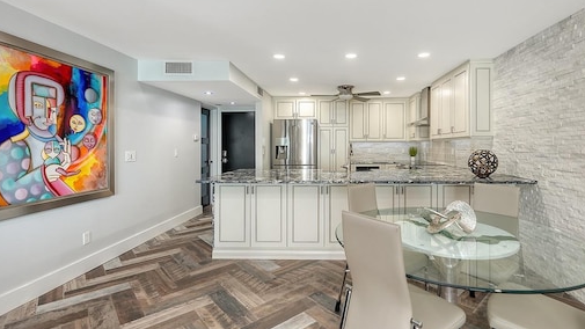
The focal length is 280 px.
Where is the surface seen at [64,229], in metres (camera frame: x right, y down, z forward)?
(-2.09, 0.61, 2.85)

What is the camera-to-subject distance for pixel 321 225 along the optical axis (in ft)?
10.2

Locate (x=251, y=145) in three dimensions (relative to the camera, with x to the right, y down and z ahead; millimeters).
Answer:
(-802, -406, 5931)

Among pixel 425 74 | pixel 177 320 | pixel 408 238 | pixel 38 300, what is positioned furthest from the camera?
pixel 425 74

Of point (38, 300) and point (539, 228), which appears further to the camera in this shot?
point (38, 300)

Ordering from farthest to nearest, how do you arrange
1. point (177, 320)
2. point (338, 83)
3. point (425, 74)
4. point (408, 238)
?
point (338, 83), point (425, 74), point (177, 320), point (408, 238)

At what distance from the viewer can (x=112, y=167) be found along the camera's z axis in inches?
130

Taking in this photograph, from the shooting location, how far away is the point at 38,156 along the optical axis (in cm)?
258

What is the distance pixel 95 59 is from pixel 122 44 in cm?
30

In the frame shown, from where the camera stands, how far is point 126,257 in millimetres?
3363

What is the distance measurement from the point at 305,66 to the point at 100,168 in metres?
2.61

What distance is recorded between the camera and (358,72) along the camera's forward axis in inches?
150

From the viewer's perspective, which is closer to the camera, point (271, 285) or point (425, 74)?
point (271, 285)

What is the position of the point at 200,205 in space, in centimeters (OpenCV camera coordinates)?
(-165, 76, 537)

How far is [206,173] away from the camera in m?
5.73

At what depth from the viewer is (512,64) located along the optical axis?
2.76m

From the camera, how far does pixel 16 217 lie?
2.44m

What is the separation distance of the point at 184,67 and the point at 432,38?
2880 millimetres

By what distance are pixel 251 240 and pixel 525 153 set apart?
3.09 metres

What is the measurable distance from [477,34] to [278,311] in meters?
3.01

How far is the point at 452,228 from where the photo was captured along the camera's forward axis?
1.67m

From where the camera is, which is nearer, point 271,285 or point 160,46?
point 271,285

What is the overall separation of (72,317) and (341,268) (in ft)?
7.21
